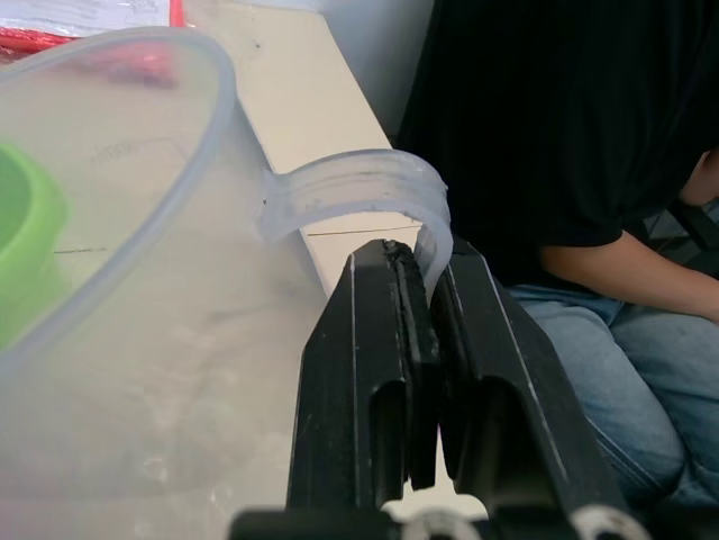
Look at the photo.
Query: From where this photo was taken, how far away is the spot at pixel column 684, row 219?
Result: Looks like 72.7 cm.
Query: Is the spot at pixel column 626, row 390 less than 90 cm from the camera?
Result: yep
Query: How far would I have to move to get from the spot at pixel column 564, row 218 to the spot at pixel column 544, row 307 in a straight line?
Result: Straight line: 14.8 cm.
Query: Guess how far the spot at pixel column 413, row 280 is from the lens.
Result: Roughly 7.0 cm from the viewpoint.
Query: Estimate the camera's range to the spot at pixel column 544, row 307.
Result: Its depth is about 60.9 cm.
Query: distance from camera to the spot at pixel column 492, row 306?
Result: Depth: 6.5 cm.
